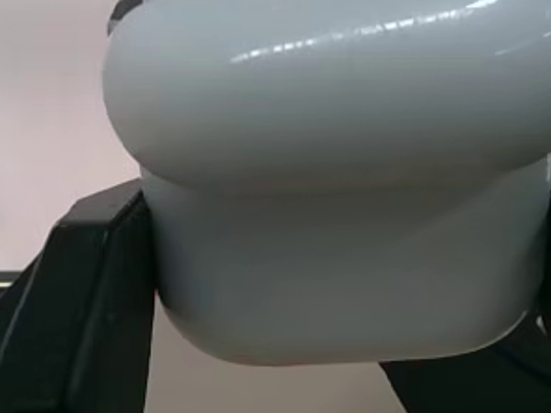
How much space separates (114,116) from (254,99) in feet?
0.055

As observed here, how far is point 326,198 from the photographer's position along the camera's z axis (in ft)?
0.284

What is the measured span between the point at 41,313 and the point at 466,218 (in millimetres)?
49

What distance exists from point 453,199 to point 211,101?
31mm

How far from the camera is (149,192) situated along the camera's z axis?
0.092 meters

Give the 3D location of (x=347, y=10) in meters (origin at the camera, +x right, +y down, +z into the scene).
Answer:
(0.008, -0.021, 0.076)

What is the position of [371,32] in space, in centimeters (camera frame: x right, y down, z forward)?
(1.0, -1.8, 7.5)

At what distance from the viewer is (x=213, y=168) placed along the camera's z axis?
3.12 inches

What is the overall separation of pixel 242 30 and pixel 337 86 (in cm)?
1.2

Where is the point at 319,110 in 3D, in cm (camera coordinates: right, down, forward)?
(0.4, -1.0, 7.5)

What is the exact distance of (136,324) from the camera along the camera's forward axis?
0.291 ft

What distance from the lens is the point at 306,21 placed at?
0.250 feet

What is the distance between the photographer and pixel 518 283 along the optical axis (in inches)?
3.61

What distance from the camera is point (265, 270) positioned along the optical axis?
91 mm

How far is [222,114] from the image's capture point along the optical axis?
2.97 inches

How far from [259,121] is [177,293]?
0.031 m

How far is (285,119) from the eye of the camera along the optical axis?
0.075 m

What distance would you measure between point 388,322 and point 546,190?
2.6 cm
